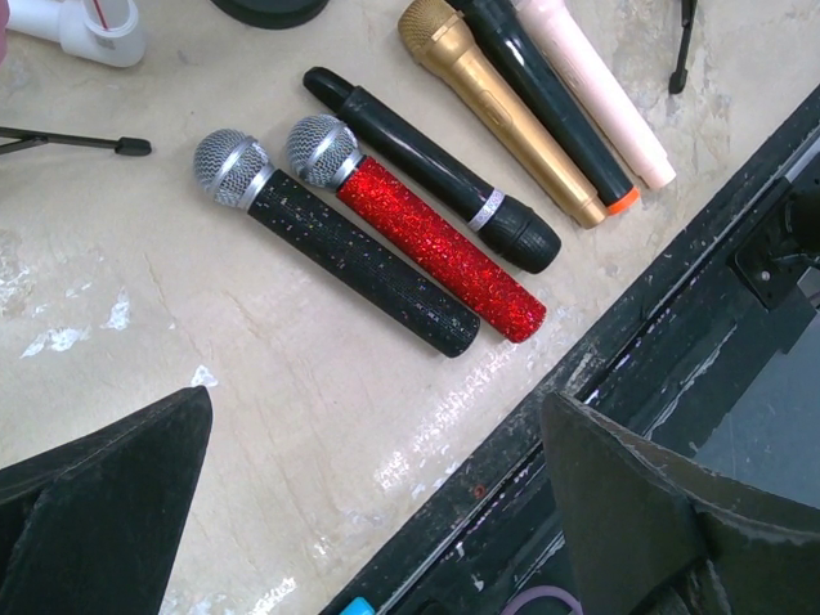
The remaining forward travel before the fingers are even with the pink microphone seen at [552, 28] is 403 mm.
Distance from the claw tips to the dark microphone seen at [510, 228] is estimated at 307 mm.
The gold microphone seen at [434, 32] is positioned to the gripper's right.
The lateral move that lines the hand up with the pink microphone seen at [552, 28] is 133 mm to the right.
